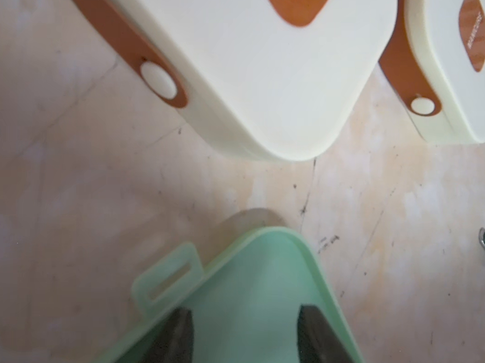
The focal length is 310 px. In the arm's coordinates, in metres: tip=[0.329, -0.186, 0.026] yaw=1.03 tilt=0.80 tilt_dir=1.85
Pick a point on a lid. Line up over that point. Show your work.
Lid: at (250, 281)
Spot straight below the gripper: (224, 312)
Gap right in the image ≈ 0.011 m
Gap up in the image ≈ 0.008 m
Image right, in the arm's axes = (cos(yaw), sin(yaw)) = (cos(1.03), sin(1.03)) = (0.515, 0.857)
Image up, in the arm's axes = (-sin(yaw), cos(yaw)) = (-0.857, 0.515)
Move = gap right × image right + gap up × image up = 0.011 × (0.515, 0.857) + 0.008 × (-0.857, 0.515) = (-0.001, 0.014) m
New position = tip + move = (0.329, -0.186) + (-0.001, 0.014) = (0.328, -0.172) m
Length of the move = √((-0.001)² + 0.014²) = 0.014 m
Lined up before moving (within 0.02 m)? 0.014 < 0.02, so yes
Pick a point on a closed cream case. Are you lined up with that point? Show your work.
Closed cream case: at (227, 19)
Spot straight below the gripper: (224, 312)
Gap right in the image ≈ -0.016 m
Gap up in the image ≈ 0.080 m
Image right, in the arm's axes = (cos(yaw), sin(yaw)) = (cos(1.03), sin(1.03)) = (0.515, 0.857)
Image up, in the arm's axes = (-sin(yaw), cos(yaw)) = (-0.857, 0.515)
Move = gap right × image right + gap up × image up = -0.016 × (0.515, 0.857) + 0.080 × (-0.857, 0.515) = (-0.077, 0.027) m
New position = tip + move = (0.329, -0.186) + (-0.077, 0.027) = (0.252, -0.159) m
Length of the move = √((-0.077)² + 0.027²) = 0.082 m
Lined up (within 0.02 m)? 0.082 ≥ 0.02, so no
